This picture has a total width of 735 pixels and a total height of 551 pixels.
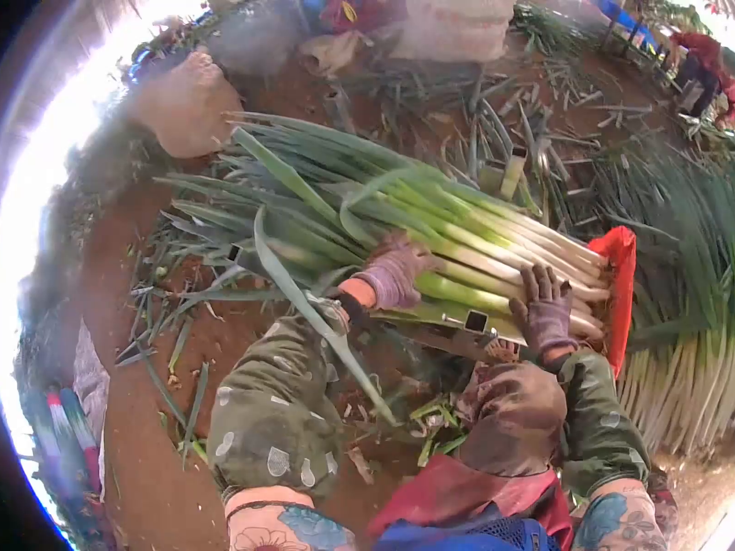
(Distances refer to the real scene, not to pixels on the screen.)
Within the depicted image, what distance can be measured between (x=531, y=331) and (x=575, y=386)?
135mm

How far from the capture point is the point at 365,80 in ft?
3.583

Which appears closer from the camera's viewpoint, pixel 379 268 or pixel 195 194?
pixel 379 268

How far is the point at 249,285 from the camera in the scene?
0.835 metres

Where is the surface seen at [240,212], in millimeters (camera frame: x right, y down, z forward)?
(-258, -125, 516)

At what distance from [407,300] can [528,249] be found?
10.36 inches

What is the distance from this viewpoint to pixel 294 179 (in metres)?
0.488

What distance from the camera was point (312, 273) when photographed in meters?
0.473

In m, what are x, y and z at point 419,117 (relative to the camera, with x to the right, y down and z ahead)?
(0.182, -0.625, 0.972)

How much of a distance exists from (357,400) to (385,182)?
0.571 metres

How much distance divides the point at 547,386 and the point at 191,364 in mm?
1179

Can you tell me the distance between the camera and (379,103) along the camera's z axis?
1.032 meters

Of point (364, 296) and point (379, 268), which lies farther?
point (379, 268)

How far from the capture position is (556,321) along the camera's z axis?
0.387 meters

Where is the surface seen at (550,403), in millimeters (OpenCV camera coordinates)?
(209, 152, 255)

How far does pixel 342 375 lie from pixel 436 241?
486 mm

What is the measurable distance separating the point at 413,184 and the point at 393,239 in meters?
0.128

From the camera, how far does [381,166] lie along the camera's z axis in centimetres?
51.1

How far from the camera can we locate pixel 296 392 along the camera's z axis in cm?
26.3

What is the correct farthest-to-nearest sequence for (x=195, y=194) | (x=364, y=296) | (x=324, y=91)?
(x=324, y=91) → (x=195, y=194) → (x=364, y=296)

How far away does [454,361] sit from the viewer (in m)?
0.688

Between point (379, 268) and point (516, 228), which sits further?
point (516, 228)

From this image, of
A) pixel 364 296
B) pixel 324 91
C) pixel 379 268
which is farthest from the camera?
pixel 324 91
